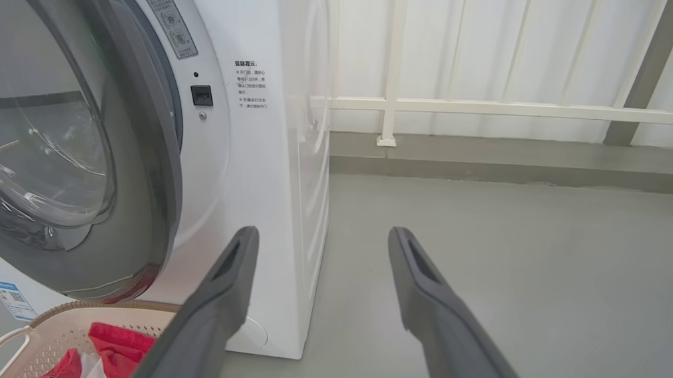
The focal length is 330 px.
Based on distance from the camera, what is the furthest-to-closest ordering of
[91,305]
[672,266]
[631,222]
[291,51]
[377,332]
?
1. [631,222]
2. [672,266]
3. [377,332]
4. [91,305]
5. [291,51]

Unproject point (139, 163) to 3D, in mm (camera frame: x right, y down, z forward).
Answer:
(-168, -22, 269)

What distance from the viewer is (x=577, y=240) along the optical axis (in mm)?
973

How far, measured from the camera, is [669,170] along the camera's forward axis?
1238mm

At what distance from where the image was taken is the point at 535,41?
1.25 meters

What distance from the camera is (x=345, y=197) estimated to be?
46.10 inches

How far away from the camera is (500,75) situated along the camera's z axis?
131.2cm

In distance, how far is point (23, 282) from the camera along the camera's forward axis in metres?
0.54

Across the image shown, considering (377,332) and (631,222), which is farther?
(631,222)

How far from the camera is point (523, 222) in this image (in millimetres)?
1057

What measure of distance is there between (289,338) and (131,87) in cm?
45.7

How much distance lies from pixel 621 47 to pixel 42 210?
5.808 ft

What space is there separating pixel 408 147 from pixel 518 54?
490mm

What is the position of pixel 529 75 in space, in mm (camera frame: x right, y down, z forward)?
(724, -425, 1300)

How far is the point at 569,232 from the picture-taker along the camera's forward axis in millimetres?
1014

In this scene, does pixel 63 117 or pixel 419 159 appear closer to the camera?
pixel 63 117

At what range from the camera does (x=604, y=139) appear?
1.44 metres

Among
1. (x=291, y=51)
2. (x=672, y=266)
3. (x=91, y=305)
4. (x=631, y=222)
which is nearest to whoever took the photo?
(x=291, y=51)

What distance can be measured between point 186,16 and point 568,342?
86.1cm

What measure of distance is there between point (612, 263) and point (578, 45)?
752 millimetres

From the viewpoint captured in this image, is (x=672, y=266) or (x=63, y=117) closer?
(x=63, y=117)

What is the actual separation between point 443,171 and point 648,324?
28.94 inches

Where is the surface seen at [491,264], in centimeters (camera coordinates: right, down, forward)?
(40.4, 20.0, 87.3)
